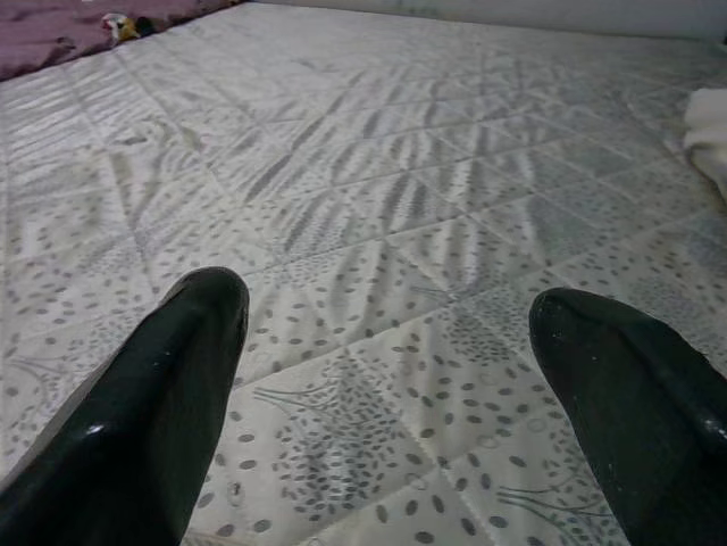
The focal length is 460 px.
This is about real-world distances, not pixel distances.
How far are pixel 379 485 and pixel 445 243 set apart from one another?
0.761 ft

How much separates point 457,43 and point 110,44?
724 millimetres

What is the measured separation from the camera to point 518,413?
0.279 metres

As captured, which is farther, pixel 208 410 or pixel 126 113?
pixel 126 113

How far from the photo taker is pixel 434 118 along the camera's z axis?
0.662 meters

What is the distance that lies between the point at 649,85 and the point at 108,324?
955 mm

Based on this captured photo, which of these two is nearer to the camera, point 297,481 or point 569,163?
point 297,481

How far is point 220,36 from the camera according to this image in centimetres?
100.8

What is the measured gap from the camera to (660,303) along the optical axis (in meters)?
0.368

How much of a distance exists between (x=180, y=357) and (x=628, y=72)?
3.538 ft

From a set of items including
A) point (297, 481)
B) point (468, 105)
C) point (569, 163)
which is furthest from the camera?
point (468, 105)

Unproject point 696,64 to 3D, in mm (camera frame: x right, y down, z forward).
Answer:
(698, -433, 960)

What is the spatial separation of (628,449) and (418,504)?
0.618 feet

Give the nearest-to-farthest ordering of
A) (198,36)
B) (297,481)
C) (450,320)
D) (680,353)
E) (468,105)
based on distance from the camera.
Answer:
1. (680,353)
2. (297,481)
3. (450,320)
4. (468,105)
5. (198,36)

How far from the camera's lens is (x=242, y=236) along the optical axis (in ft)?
1.356

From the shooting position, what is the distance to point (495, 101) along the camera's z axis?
28.89 inches

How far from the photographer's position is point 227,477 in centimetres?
24.2

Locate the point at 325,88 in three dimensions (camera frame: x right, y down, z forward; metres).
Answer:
(-0.063, -0.297, 0.748)

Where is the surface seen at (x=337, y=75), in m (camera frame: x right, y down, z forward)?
(-0.046, -0.343, 0.806)

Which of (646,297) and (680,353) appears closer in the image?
(680,353)

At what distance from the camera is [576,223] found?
0.457 m

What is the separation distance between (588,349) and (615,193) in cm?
50.4

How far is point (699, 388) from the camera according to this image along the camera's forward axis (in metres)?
0.061
